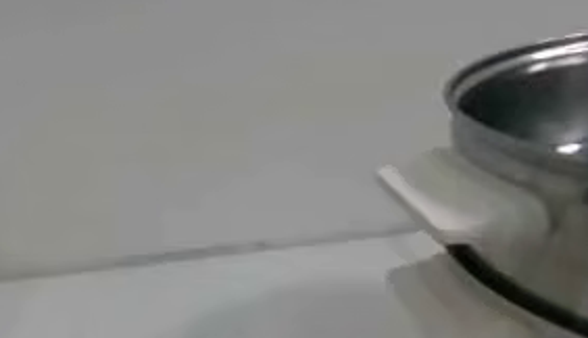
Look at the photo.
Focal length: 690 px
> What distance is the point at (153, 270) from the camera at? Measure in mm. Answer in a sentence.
Its depth is about 683 millimetres.
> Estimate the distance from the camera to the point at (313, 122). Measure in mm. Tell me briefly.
Roughly 687 millimetres.
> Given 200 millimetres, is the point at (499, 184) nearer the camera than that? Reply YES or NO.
NO
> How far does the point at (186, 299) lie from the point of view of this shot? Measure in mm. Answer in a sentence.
It's 625 millimetres away.
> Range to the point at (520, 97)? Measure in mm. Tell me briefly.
Roughly 447 millimetres from the viewpoint.
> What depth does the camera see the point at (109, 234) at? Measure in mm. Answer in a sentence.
I'd say 694 millimetres.
